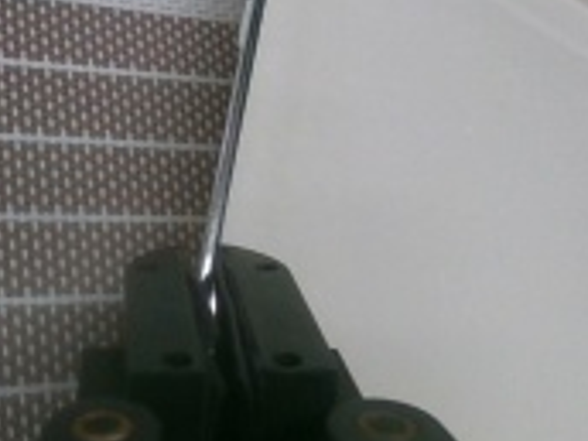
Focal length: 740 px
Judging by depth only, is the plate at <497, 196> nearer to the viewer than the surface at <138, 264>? No
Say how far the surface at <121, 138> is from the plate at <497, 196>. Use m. 0.090 m
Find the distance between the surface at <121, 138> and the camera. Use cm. 11.9 cm
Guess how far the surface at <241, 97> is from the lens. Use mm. 127 mm
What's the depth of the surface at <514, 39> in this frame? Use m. 0.193 m
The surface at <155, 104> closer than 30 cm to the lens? Yes
